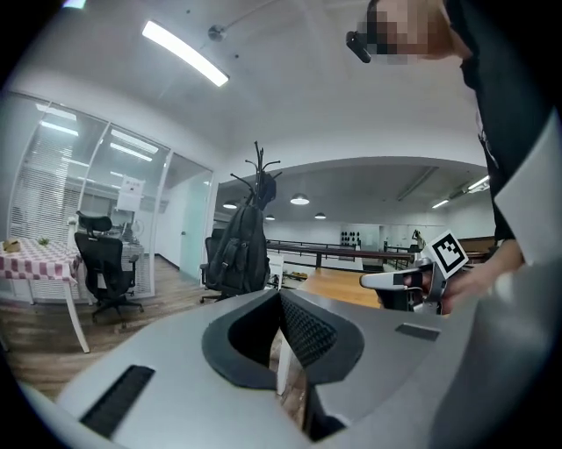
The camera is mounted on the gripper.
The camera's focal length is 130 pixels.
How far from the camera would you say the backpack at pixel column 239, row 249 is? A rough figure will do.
0.67 m

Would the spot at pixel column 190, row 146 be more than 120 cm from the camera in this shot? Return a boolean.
true

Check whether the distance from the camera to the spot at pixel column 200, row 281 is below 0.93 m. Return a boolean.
false

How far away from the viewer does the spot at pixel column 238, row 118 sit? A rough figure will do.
2.14 m

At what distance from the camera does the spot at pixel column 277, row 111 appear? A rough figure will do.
2.03 m

